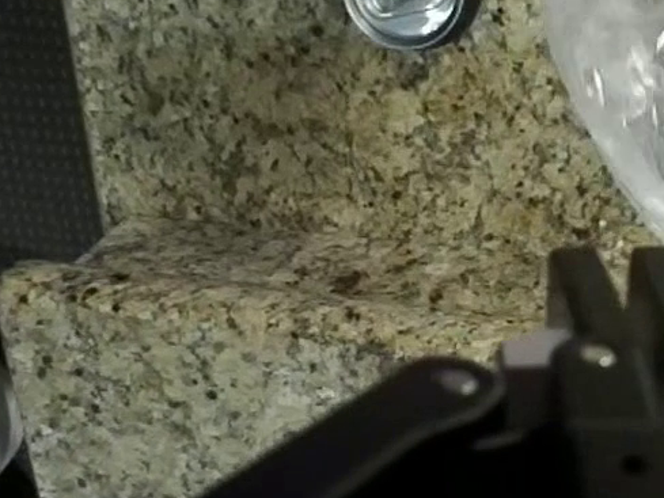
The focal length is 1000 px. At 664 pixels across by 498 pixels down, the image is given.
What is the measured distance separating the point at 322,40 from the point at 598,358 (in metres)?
0.475

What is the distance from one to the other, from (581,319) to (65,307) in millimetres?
477

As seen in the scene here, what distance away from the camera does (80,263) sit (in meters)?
0.603

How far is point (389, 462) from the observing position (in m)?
0.106

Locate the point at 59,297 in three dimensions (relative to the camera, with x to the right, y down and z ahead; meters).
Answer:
(-0.151, 0.027, 0.580)

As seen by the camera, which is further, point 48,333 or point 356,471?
point 48,333

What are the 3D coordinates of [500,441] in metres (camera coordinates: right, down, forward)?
(0.021, 0.023, 0.120)

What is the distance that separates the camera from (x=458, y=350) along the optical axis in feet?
1.659

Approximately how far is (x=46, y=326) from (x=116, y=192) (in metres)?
0.119

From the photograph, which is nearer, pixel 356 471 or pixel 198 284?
pixel 356 471

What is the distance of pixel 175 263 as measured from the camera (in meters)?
0.602

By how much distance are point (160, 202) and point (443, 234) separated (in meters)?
0.190

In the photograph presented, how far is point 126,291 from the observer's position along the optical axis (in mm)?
570

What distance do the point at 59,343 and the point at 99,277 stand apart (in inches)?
1.80

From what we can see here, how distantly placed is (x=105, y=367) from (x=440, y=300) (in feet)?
0.644

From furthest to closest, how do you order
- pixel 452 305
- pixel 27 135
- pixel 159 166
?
pixel 27 135 → pixel 159 166 → pixel 452 305

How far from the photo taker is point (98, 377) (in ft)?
1.950

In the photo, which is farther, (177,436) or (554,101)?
(177,436)

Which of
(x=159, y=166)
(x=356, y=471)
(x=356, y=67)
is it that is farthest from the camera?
(x=159, y=166)

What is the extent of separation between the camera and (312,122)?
1.981ft

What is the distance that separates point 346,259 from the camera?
1.978 ft

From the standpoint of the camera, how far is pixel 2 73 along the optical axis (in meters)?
1.609

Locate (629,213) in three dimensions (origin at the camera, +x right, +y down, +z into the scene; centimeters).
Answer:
(17.2, -2.0, 56.1)
